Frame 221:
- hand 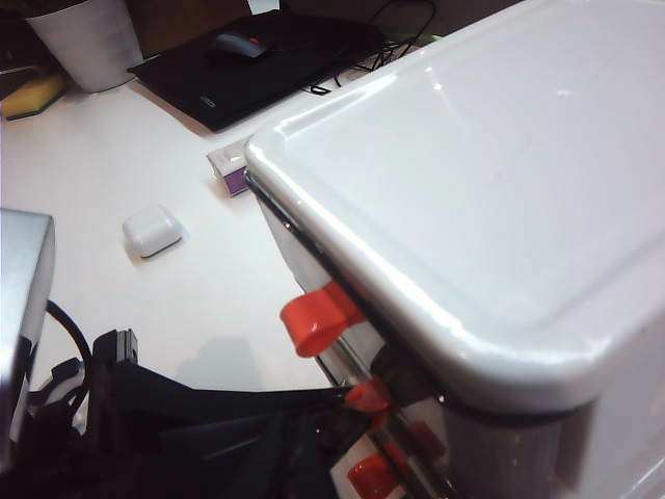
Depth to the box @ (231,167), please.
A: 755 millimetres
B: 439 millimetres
B
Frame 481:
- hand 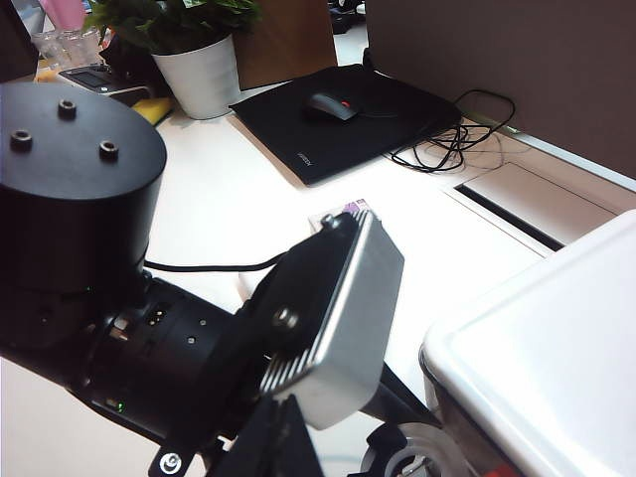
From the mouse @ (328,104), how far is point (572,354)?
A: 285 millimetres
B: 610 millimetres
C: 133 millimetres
B
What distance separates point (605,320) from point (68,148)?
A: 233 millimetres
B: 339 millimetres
A
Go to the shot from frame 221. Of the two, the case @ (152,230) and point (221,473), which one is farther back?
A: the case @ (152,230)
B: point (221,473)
A
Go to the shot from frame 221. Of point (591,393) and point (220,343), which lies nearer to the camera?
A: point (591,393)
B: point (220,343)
A
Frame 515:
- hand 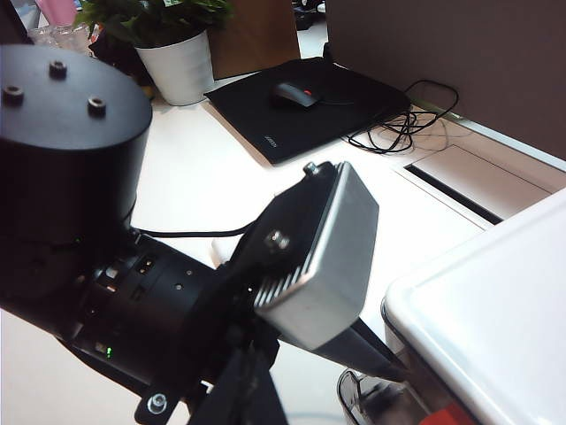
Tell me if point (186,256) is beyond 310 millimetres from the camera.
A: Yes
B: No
B
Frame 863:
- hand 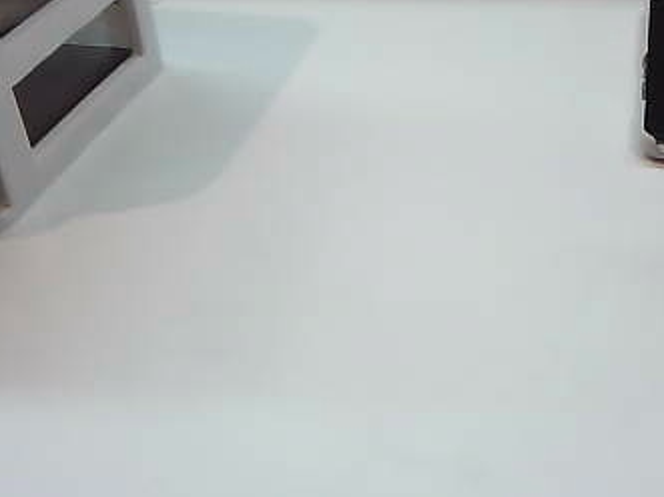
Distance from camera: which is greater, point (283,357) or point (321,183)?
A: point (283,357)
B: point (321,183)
B
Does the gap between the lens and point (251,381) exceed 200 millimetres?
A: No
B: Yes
B
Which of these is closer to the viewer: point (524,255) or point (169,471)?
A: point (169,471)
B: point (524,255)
A
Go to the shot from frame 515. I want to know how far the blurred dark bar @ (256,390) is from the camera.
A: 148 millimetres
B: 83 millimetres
B
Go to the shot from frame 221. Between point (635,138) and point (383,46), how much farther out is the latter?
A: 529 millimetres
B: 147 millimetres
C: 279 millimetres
A
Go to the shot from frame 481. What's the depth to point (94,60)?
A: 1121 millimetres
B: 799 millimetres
A
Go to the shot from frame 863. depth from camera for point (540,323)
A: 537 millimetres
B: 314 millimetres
B
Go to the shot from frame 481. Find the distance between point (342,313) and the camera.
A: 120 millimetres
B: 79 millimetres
A
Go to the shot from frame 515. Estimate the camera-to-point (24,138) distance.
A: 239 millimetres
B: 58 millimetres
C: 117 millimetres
C
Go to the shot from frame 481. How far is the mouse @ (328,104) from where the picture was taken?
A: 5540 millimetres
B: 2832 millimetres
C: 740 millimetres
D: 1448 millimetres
C
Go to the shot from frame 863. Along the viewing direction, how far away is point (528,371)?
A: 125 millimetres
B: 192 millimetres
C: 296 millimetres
C
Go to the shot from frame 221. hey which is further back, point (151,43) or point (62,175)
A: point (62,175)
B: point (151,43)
B
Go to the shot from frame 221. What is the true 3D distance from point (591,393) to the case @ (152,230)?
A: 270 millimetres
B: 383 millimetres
B
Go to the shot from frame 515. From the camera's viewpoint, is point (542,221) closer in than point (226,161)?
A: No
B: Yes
B
